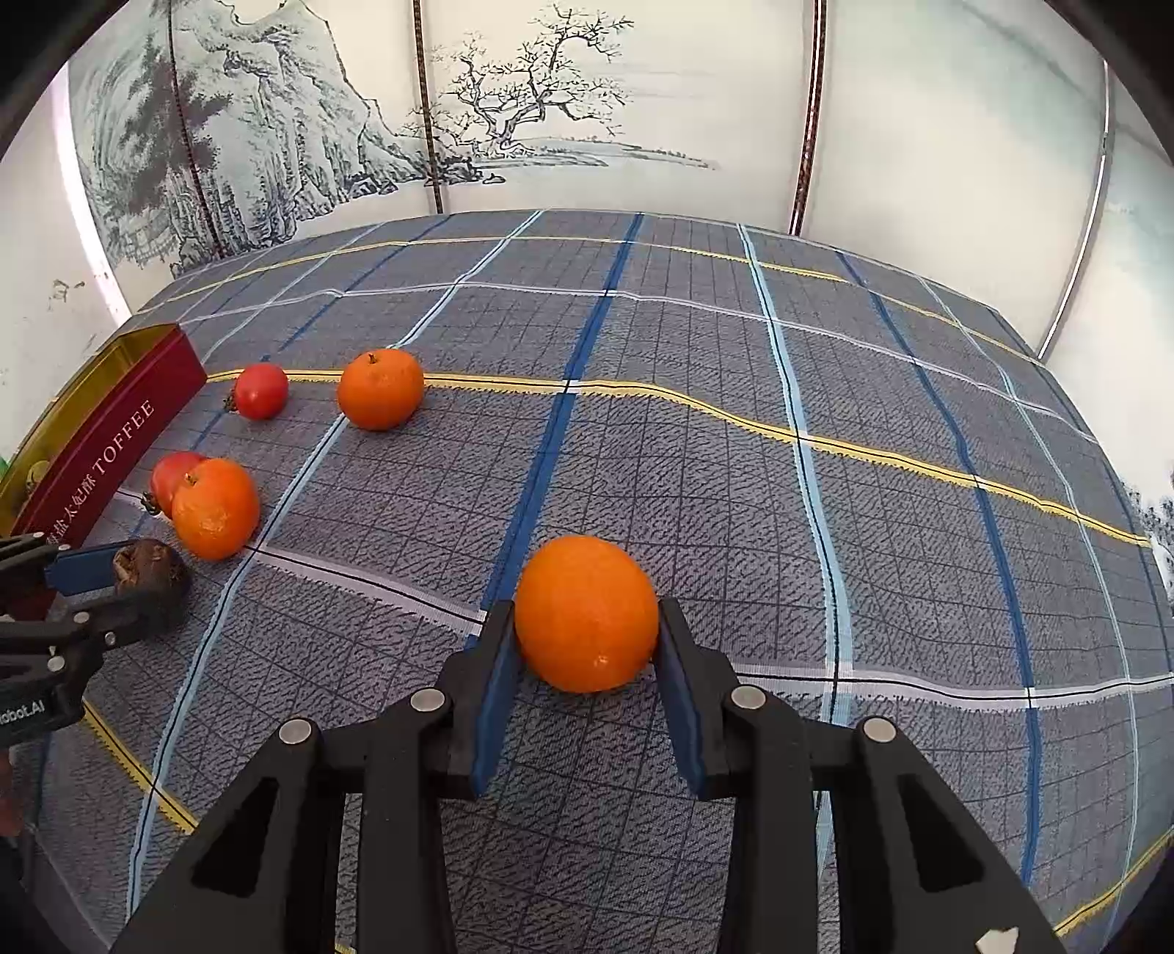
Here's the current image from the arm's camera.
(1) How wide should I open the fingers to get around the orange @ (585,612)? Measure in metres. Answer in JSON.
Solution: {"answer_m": 0.034}
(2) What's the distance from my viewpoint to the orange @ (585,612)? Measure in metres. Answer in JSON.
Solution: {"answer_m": 0.097}
